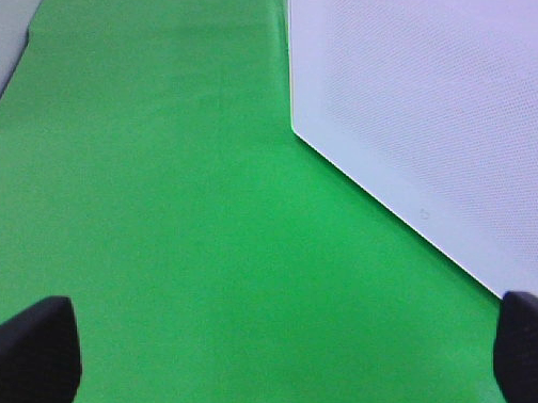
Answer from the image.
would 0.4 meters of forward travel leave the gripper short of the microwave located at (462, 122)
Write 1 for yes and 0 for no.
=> 0
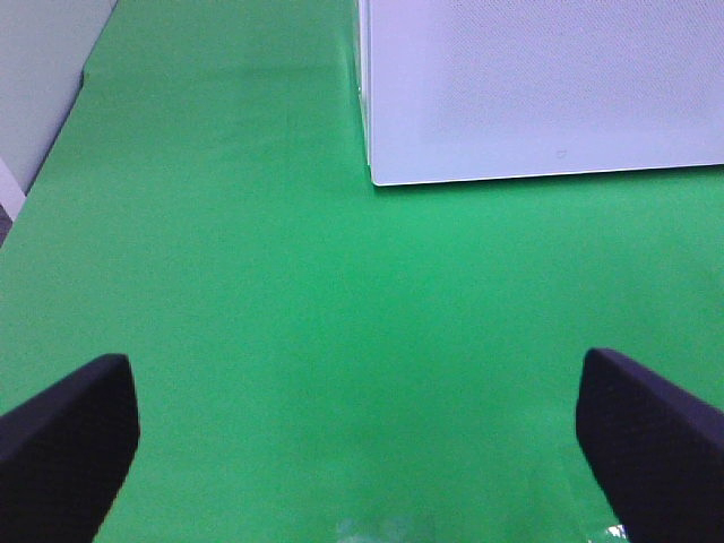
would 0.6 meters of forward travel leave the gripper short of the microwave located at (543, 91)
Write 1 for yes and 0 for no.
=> 0
